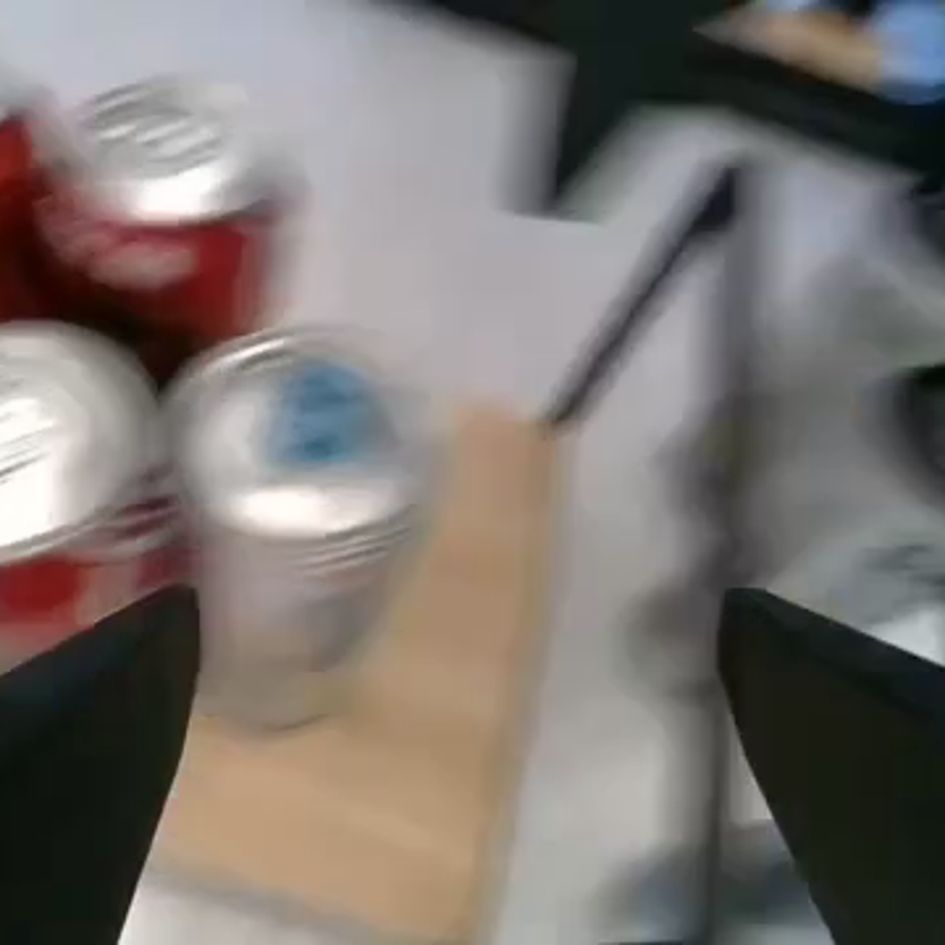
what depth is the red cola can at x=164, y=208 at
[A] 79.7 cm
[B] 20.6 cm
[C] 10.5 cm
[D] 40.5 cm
B

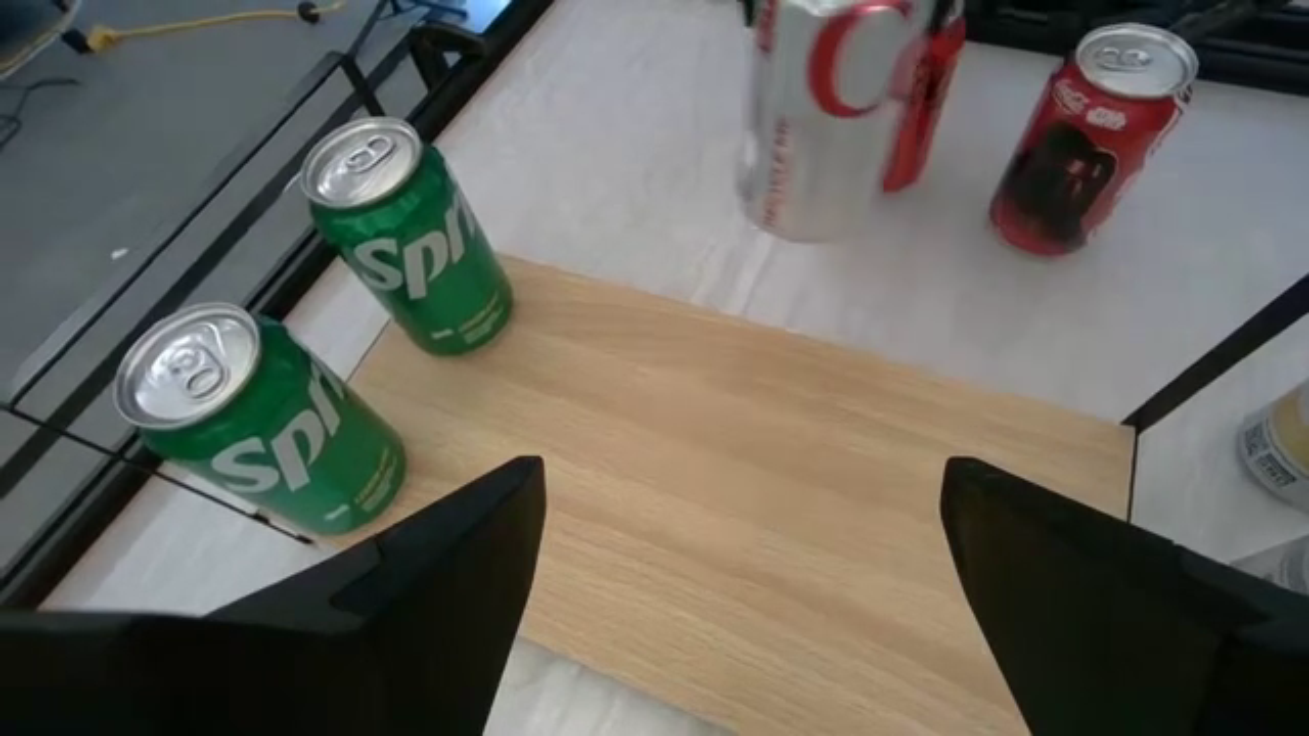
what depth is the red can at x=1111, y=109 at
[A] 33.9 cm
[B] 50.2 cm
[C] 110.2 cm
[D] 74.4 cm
A

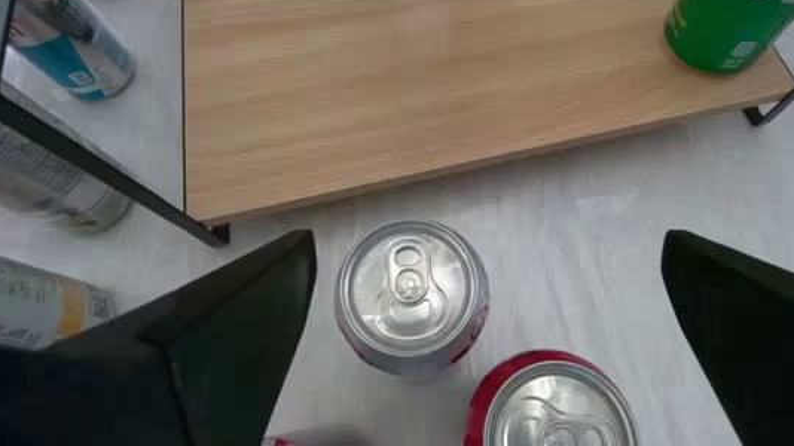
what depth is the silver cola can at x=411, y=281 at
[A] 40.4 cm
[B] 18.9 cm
B

